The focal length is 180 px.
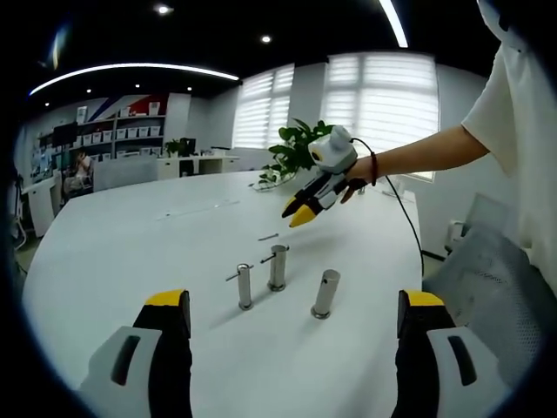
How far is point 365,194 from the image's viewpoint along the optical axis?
1.027 m

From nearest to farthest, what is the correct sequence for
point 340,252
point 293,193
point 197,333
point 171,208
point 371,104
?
point 197,333 → point 340,252 → point 171,208 → point 293,193 → point 371,104

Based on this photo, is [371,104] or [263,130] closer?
[371,104]

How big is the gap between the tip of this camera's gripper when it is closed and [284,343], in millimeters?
94

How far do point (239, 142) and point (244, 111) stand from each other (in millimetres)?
766

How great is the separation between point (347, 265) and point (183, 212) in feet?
1.484

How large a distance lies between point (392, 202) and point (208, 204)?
0.923 m

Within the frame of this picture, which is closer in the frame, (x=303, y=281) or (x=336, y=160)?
(x=303, y=281)

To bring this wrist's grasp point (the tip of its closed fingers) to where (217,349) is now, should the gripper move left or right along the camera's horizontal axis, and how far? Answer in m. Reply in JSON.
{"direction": "left", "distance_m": 0.079}

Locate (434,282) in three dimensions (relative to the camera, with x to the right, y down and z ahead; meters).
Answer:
(0.258, 0.126, 0.239)

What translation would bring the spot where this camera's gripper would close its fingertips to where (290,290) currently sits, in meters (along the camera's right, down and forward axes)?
(-0.005, 0.053, 0.131)

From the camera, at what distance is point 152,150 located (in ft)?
12.276

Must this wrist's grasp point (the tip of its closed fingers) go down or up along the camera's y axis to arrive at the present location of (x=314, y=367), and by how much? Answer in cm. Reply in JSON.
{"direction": "down", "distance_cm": 9.5}

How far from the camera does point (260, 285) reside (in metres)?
0.249

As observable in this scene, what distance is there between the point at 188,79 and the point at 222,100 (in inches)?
54.51

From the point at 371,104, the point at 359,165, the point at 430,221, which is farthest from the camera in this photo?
the point at 371,104

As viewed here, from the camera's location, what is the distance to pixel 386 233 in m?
0.483

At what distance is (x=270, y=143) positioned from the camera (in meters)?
3.362

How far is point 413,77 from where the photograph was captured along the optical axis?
1.559 meters

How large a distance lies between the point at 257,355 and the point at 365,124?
2.687 metres

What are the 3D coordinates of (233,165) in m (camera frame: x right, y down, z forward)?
(-1.063, -0.856, 3.201)

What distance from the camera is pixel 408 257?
0.359 metres

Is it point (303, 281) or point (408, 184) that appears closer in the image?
point (303, 281)

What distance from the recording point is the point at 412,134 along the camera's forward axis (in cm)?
182.6

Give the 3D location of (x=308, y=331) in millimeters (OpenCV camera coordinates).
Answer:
(20, 137, 180)

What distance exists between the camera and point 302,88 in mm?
2649

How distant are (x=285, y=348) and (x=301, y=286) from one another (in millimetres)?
111
